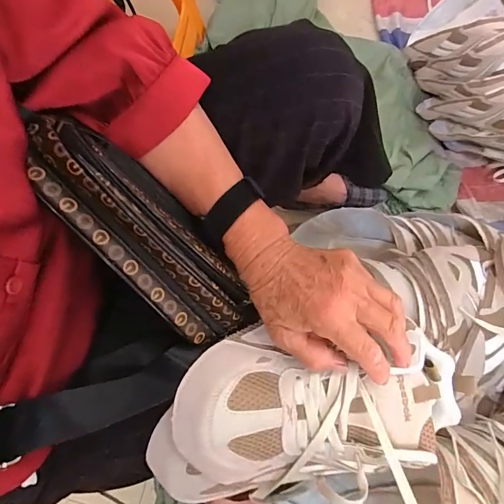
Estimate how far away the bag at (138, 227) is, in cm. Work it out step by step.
Edge pixels: (20, 110), (247, 327)
True size ≈ 23.3 cm
Size in the image = √((247 − 20)² + (327 − 110)²) = 314 px
Focal length ≈ 380 px
Distance from the camera = focal length × true size ÷ size in the image = 380 × 23.3 ÷ 314 = 28.2 cm
